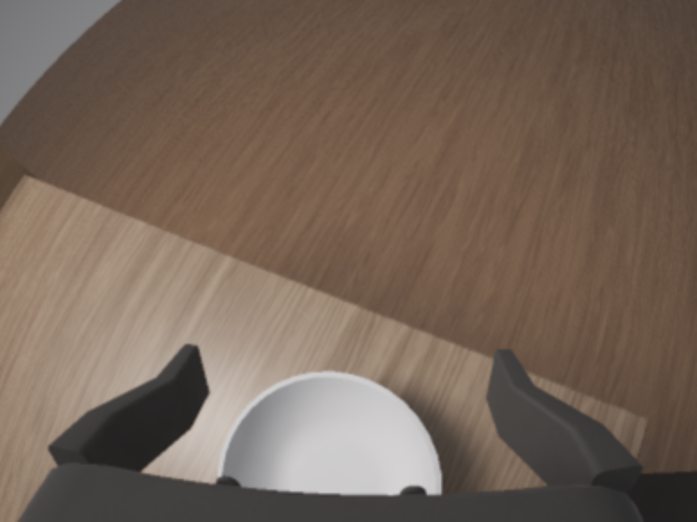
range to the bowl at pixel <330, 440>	9.7 inches
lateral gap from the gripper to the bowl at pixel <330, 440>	left 0.7 inches
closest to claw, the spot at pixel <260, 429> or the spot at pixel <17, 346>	the spot at pixel <260, 429>
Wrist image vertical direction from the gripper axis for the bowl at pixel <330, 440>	down
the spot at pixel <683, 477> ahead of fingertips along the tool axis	4.4 inches
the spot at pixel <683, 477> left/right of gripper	right
